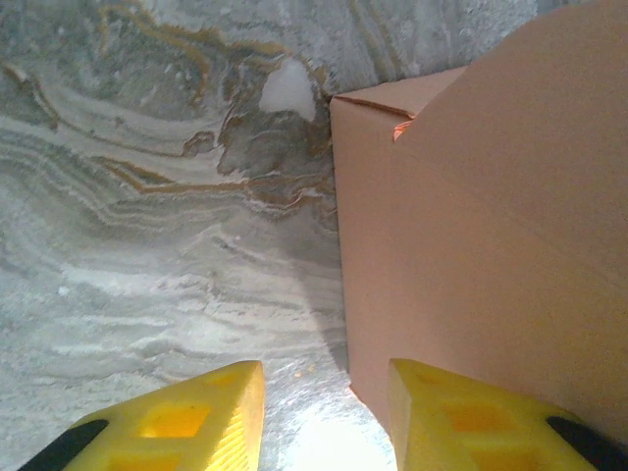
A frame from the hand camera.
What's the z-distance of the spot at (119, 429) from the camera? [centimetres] Maybe 6 centimetres.
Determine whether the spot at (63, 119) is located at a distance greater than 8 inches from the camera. Nope
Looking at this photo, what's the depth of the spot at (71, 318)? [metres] 0.11 metres, roughly.
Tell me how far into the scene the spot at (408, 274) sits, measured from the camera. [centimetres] Close to 11 centimetres.
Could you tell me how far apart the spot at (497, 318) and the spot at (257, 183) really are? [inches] That's roughly 3 inches.
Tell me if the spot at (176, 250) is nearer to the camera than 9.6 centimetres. Nope
